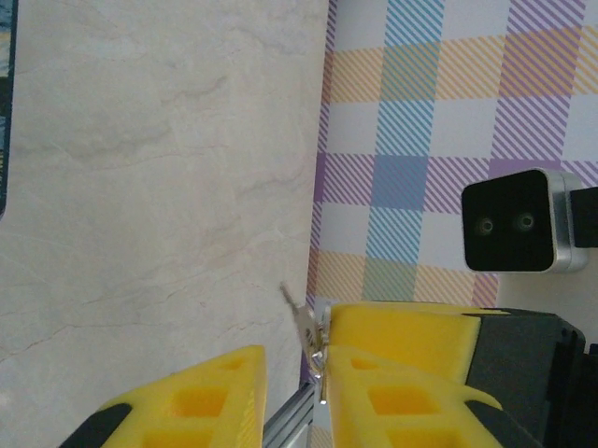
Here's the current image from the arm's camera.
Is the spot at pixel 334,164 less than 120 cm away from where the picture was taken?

Yes.

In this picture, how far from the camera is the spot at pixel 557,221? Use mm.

Approx. 138 mm.

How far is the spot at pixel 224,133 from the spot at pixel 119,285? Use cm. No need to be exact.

Approx. 18 cm.

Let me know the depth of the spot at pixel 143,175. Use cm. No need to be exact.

Approx. 30 cm.

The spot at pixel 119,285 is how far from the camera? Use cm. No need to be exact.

Approx. 29 cm.

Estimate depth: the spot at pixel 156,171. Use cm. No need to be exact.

Approx. 31 cm.

